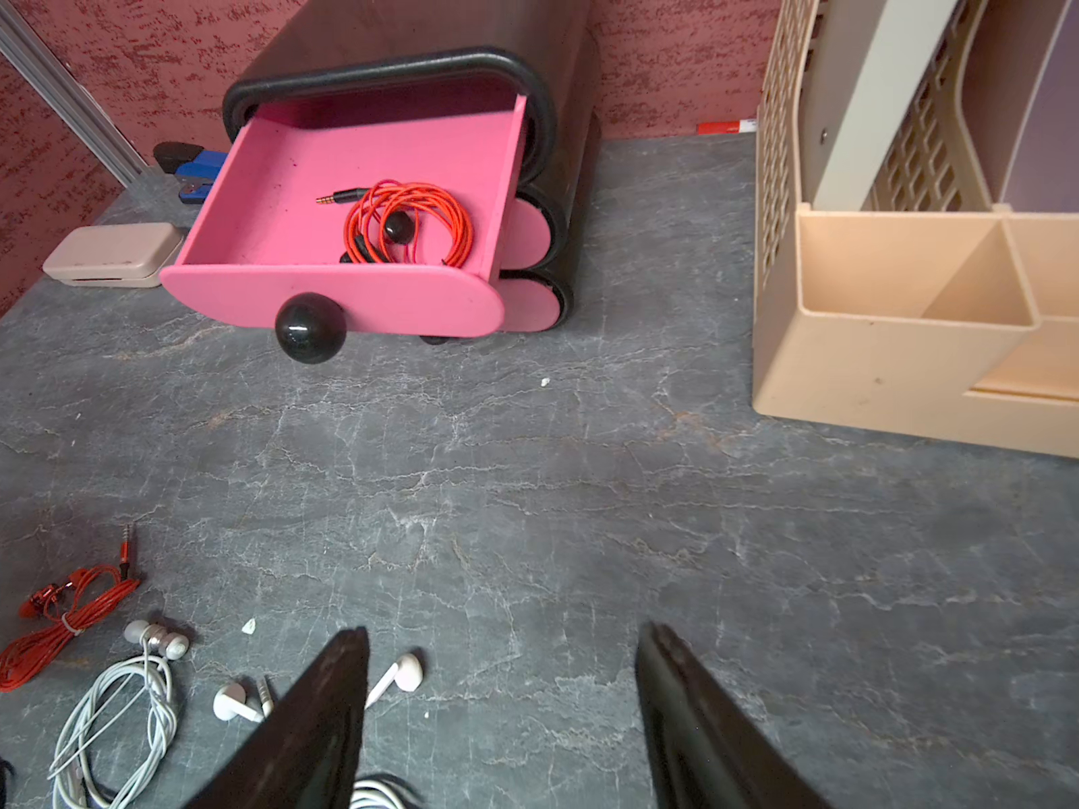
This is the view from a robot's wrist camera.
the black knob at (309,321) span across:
3.0 cm.
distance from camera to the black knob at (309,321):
19.9 cm.
